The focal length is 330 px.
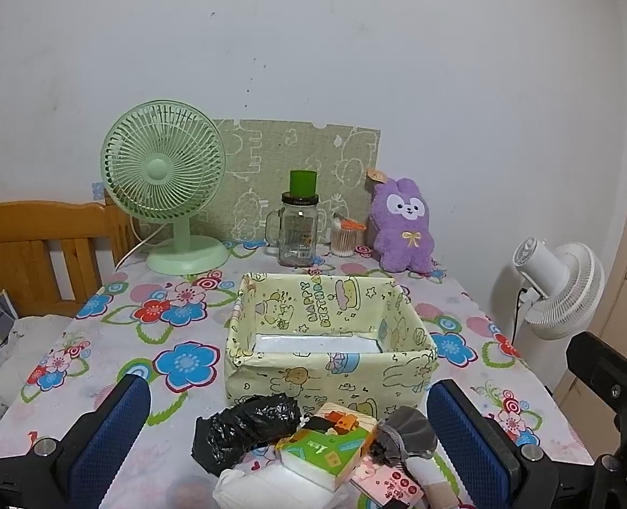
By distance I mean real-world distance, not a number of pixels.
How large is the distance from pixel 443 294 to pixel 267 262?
0.360 metres

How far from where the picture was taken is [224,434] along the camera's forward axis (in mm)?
254

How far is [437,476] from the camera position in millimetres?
238

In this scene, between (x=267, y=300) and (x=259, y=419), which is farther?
(x=267, y=300)

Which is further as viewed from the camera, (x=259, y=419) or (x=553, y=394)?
(x=553, y=394)

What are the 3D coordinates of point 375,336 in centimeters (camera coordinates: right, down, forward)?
(8.6, 11.0, 43.6)

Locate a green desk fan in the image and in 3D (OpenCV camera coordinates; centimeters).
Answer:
(165, 186), at (-23.4, -11.4, 48.9)

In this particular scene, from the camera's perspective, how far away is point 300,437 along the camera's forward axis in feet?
0.782

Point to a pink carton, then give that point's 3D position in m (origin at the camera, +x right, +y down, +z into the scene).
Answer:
(386,485), at (0.070, 0.202, 0.237)

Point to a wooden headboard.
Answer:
(31,244)

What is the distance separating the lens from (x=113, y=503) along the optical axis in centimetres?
18.6

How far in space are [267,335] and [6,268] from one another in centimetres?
89.1

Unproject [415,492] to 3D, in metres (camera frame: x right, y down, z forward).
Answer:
(0.097, 0.209, 0.231)

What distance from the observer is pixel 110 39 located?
0.544m

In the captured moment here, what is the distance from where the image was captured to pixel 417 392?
303mm

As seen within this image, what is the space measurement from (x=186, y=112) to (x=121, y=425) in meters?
0.496

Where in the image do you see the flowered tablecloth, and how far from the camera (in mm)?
[182, 364], 373 mm

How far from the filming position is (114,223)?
2.224ft

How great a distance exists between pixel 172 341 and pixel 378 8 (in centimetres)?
79.4

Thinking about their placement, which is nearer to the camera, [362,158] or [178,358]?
[178,358]

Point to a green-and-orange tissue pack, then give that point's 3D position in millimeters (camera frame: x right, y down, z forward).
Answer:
[328,444], at (14, 148, 229)

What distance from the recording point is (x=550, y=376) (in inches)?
45.88

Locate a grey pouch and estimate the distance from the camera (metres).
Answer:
(405, 434), 0.252 metres
